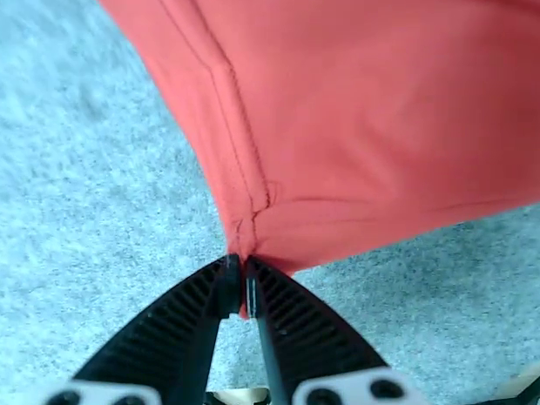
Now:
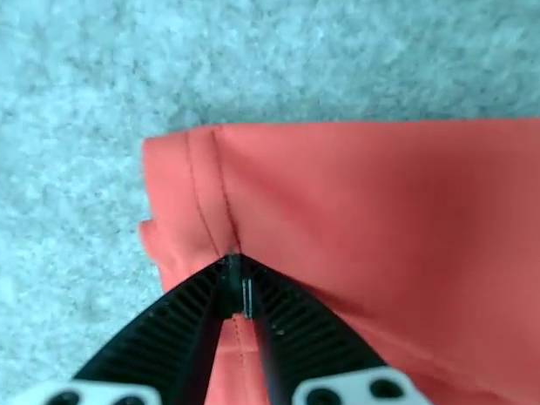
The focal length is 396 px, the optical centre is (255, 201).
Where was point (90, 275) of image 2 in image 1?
[73, 69]
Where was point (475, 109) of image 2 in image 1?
out of view
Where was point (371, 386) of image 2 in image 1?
on the gripper
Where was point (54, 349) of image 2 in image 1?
[74, 159]
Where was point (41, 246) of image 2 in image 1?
[24, 51]
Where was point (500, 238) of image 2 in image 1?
out of view
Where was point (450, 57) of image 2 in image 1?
out of view
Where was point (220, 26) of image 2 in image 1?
out of view
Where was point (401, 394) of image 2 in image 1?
on the gripper
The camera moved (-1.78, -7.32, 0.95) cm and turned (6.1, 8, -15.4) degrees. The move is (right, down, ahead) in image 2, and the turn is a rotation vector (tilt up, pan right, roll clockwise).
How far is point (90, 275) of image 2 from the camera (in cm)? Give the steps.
In image 1: (73, 69)
Lens distortion: small
Without the rotation = (73, 69) rotated by (-6.1, -8, 15.4) degrees = (49, 55)
Parallax in y = 55 - 275 = -220 px
Pixels from centre = 55 - 201 = -146 px
Depth = (focal length × move down - pixels from centre × move ahead) / parallax = (396 × (-7.32) - (-146) × 0.95) / (-220) = (-2898.72 - (-138.7)) / (-220) = -2760.02 / (-220) = 12.5 cm
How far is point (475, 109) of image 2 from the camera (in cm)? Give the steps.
In image 1: out of view, so can't triangulate
Estimated depth ≈ 10.6 cm
